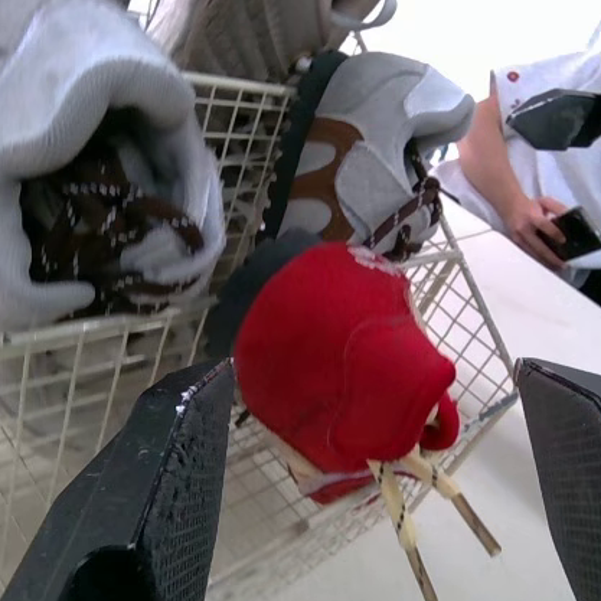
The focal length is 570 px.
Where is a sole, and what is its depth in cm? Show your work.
Position in the image: (312, 87)
Edges: (263, 221), (330, 52)
Size in the image = √((330 − 263)² + (221 − 52)²) = 182 px
Physical size ≈ 7.2 cm
Distance = focal length × physical size / size in the image = 570 × 7.2 / 182 = 22.5 cm
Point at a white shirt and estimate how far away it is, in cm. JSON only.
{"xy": [574, 176], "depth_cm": 101.4}
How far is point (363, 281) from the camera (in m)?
0.16
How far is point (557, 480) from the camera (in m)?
0.09
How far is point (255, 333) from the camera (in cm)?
15.7
